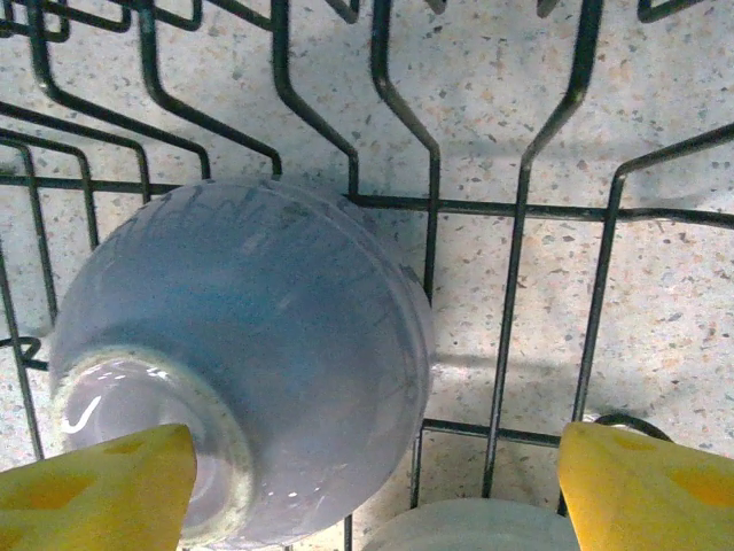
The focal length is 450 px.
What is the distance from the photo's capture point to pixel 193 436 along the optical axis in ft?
0.29

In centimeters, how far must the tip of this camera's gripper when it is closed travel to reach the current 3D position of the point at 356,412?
1.1

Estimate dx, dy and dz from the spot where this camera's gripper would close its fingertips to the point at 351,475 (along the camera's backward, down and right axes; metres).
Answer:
(-0.013, 0.012, -0.005)

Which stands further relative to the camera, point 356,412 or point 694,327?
point 694,327

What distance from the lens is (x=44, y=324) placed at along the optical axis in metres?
0.22

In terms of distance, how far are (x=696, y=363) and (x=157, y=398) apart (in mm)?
168

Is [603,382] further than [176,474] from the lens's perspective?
Yes

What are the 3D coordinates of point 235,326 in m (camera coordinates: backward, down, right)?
(-0.089, 0.009, -0.026)

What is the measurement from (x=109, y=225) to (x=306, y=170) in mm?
96

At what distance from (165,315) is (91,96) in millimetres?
145

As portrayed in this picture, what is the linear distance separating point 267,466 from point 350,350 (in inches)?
1.16

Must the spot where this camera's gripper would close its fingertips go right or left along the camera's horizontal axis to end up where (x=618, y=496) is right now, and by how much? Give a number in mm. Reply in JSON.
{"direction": "right", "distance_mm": 39}

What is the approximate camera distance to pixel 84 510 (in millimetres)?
61

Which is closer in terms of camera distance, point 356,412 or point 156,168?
point 356,412

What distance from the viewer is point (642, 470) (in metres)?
0.07

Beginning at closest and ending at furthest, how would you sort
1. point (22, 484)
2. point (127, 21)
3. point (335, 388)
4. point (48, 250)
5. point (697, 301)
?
point (22, 484) → point (335, 388) → point (697, 301) → point (127, 21) → point (48, 250)

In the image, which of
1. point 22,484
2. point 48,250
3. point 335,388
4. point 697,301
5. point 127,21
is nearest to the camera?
point 22,484

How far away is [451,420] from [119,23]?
200 mm

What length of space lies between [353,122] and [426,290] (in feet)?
0.22

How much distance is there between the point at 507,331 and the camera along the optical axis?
0.529 ft

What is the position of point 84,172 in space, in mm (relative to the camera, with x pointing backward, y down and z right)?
(-191, -46, -122)

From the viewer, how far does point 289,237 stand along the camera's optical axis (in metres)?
0.10

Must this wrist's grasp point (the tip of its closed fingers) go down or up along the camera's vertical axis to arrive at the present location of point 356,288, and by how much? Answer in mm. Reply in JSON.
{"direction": "up", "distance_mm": 33}

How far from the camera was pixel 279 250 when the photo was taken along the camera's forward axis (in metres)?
0.10

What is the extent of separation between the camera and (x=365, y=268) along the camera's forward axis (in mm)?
112

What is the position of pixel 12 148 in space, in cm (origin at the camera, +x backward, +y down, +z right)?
(-19.9, -5.9, -15.9)

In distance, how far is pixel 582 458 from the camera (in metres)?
0.08
